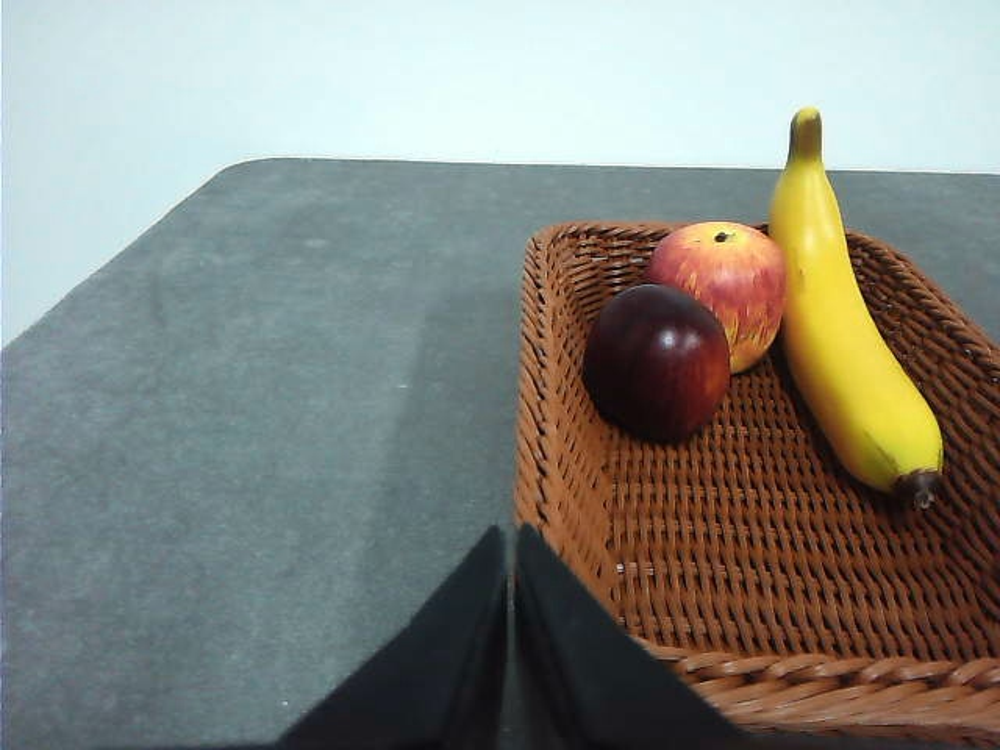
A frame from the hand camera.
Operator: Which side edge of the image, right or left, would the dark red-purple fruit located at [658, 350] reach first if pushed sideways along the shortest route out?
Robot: right
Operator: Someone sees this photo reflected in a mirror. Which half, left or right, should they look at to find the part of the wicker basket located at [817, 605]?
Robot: left
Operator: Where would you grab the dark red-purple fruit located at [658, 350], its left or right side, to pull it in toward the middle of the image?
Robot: left
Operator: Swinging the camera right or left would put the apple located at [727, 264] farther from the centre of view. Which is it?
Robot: left
